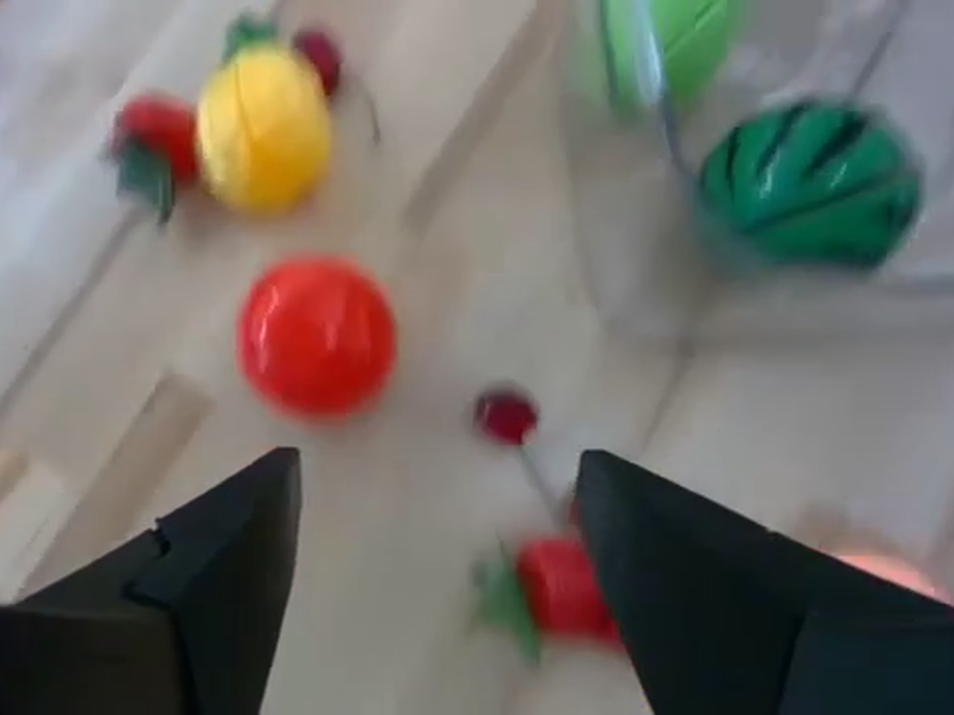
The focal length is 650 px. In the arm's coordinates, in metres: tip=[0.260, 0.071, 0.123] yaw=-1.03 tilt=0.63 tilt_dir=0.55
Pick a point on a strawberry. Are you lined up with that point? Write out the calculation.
Strawberry: at (561, 588)
Going straight down, the gripper lands at: (417, 516)
Gap right in the picture ~ 0.044 m
Gap up in the picture ~ -0.023 m
Picture right, in the arm's axes = (cos(yaw), sin(yaw)) = (cos(-1.03), sin(-1.03)) = (0.515, -0.857)
Picture up, in the arm's axes = (-sin(yaw), cos(yaw)) = (0.857, 0.515)
Move = gap right * picture right + gap up * picture up = 0.044 * (0.515, -0.857) + (-0.023) * (0.857, 0.515) = (0.003, -0.050) m
Goal = tip + move = (0.260, 0.071) + (0.003, -0.050) = (0.263, 0.021) m
Distance to move = sqrt(0.003**2 + (-0.050)**2) = 0.050 m
Lined up (within 0.02 m)? 0.050 >= 0.02, so no
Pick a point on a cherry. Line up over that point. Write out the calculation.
Cherry: at (507, 416)
Going straight down, the gripper lands at: (417, 516)
Gap right in the picture ~ 0.031 m
Gap up in the picture ~ 0.032 m
Picture right, in the arm's axes = (cos(yaw), sin(yaw)) = (cos(-1.03), sin(-1.03)) = (0.515, -0.857)
Picture up, in the arm's axes = (-sin(yaw), cos(yaw)) = (0.857, 0.515)
Move = gap right * picture right + gap up * picture up = 0.031 * (0.515, -0.857) + 0.032 * (0.857, 0.515) = (0.043, -0.010) m
Goal = tip + move = (0.260, 0.071) + (0.043, -0.010) = (0.303, 0.061) m
Distance to move = sqrt(0.043**2 + (-0.010)**2) = 0.044 m
Lined up to begin with (within 0.02 m)? 0.044 >= 0.02, so no
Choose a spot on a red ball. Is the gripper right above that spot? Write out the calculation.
Red ball: at (315, 336)
Going straight down, the gripper lands at: (417, 516)
Gap right in the picture ~ -0.032 m
Gap up in the picture ~ 0.053 m
Picture right, in the arm's axes = (cos(yaw), sin(yaw)) = (cos(-1.03), sin(-1.03)) = (0.515, -0.857)
Picture up, in the arm's axes = (-sin(yaw), cos(yaw)) = (0.857, 0.515)
Move = gap right * picture right + gap up * picture up = -0.032 * (0.515, -0.857) + 0.053 * (0.857, 0.515) = (0.029, 0.055) m
Goal = tip + move = (0.260, 0.071) + (0.029, 0.055) = (0.289, 0.126) m
Distance to move = sqrt(0.029**2 + 0.055**2) = 0.062 m
Lined up (within 0.02 m)? 0.062 >= 0.02, so no
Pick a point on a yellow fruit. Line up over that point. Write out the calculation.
Yellow fruit: at (263, 128)
Going straight down, the gripper lands at: (417, 516)
Gap right in the picture ~ -0.051 m
Gap up in the picture ~ 0.124 m
Picture right, in the arm's axes = (cos(yaw), sin(yaw)) = (cos(-1.03), sin(-1.03)) = (0.515, -0.857)
Picture up, in the arm's axes = (-sin(yaw), cos(yaw)) = (0.857, 0.515)
Move = gap right * picture right + gap up * picture up = -0.051 * (0.515, -0.857) + 0.124 * (0.857, 0.515) = (0.080, 0.108) m
Goal = tip + move = (0.260, 0.071) + (0.080, 0.108) = (0.340, 0.179) m
Distance to move = sqrt(0.080**2 + 0.108**2) = 0.134 m
Lined up to begin with (within 0.02 m)? 0.134 >= 0.02, so no
